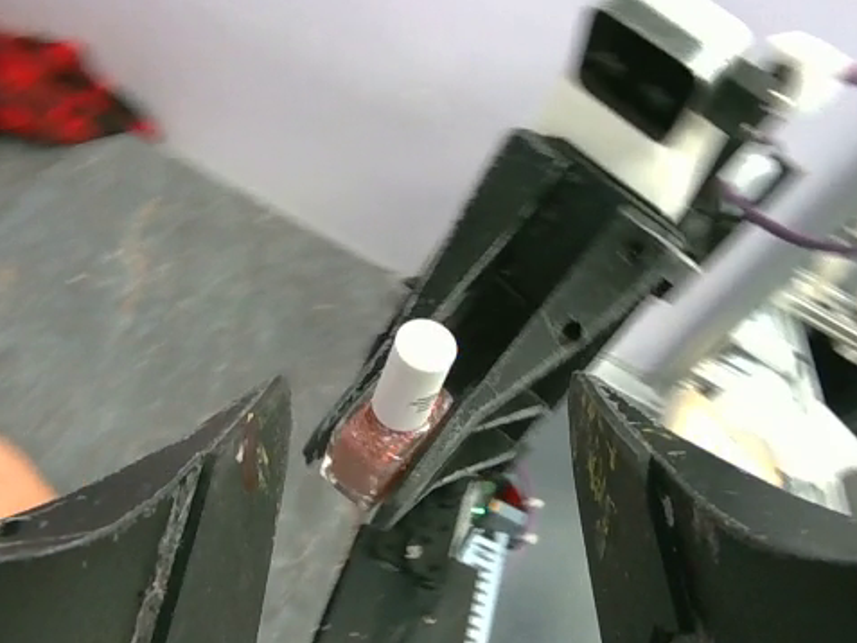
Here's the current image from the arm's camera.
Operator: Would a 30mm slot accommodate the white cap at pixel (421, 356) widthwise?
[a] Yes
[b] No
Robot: a
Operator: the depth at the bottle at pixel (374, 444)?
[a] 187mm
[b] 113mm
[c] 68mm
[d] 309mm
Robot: a
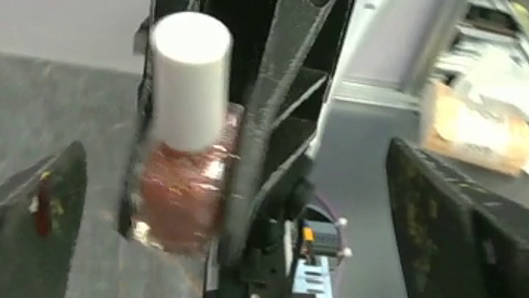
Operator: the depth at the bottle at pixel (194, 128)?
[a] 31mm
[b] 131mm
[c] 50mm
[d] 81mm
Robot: b
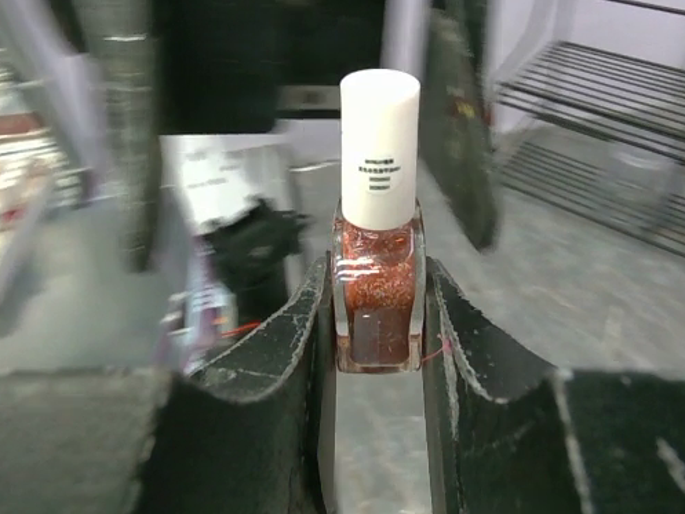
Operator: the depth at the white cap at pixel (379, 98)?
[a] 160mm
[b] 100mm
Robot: b
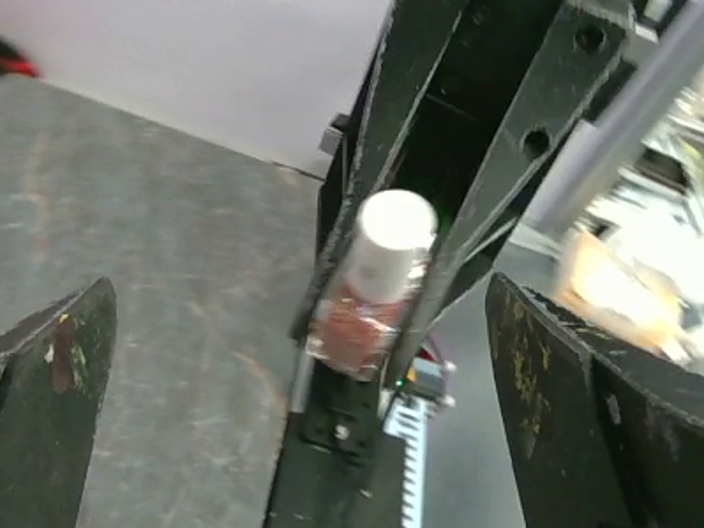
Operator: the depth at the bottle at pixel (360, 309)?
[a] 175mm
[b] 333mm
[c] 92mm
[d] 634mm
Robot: a
